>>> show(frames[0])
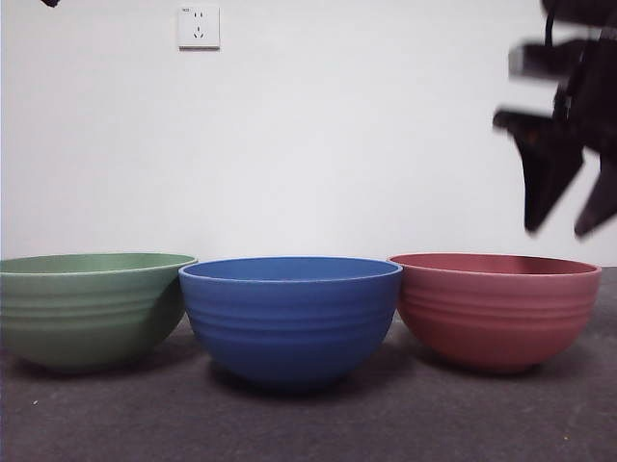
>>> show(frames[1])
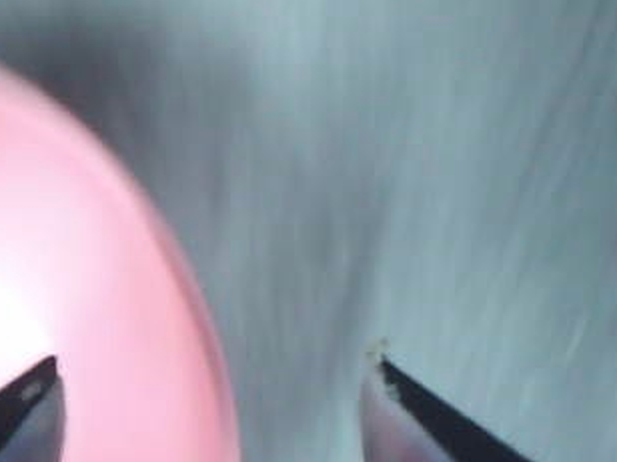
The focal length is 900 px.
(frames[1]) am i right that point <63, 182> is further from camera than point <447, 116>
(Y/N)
N

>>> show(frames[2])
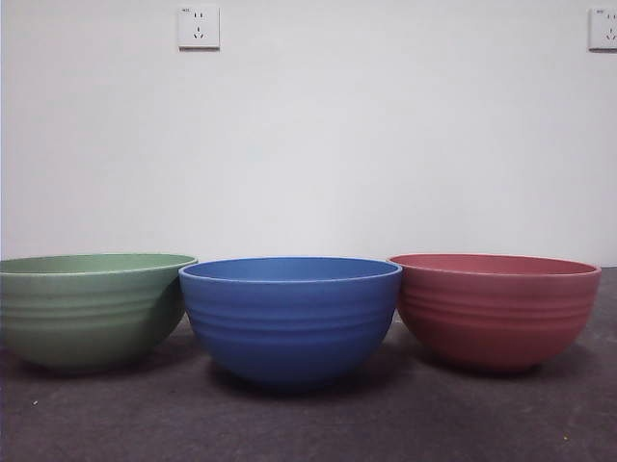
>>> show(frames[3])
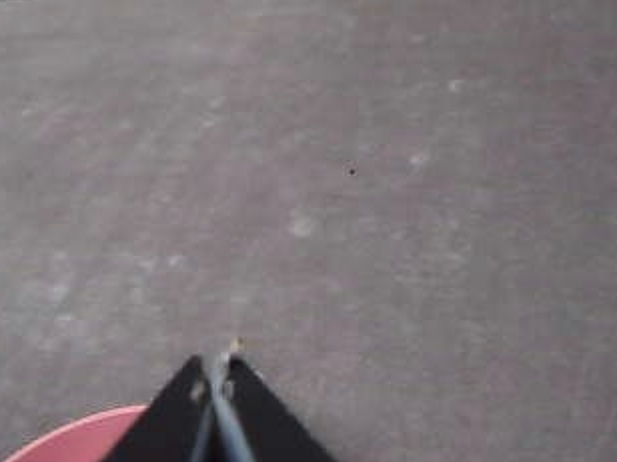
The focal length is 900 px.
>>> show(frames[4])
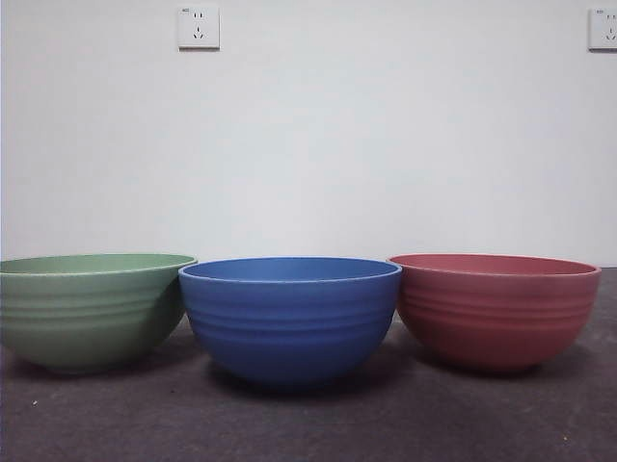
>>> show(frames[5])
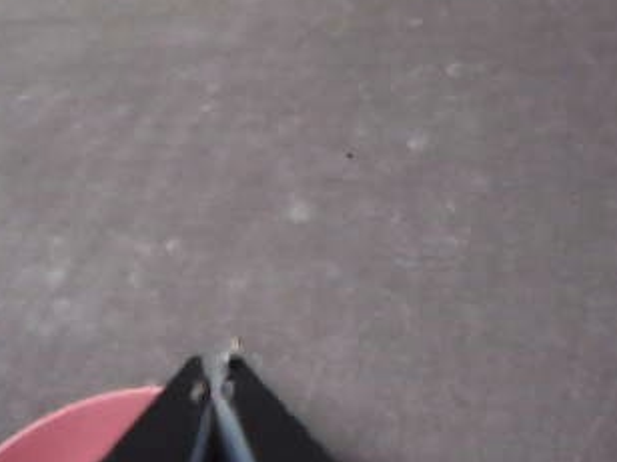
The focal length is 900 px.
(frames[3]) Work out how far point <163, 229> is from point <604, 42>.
Approximately 31.8 centimetres

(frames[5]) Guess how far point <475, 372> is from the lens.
Approximately 41.9 centimetres

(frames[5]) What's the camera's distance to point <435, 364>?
Approximately 42.4 centimetres

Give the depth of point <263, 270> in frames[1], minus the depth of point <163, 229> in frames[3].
-31.2 centimetres

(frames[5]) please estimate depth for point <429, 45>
Approximately 63.0 centimetres

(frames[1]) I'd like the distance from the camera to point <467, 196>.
Approximately 22.8 centimetres

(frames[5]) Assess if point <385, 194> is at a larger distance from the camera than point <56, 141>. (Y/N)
N

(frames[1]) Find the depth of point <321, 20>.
Approximately 22.8 centimetres

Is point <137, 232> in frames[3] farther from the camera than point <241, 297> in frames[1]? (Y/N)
Y

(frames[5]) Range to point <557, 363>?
Approximately 41.6 centimetres

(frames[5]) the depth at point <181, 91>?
Approximately 63.7 centimetres

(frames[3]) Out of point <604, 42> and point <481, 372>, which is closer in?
Point <481, 372>

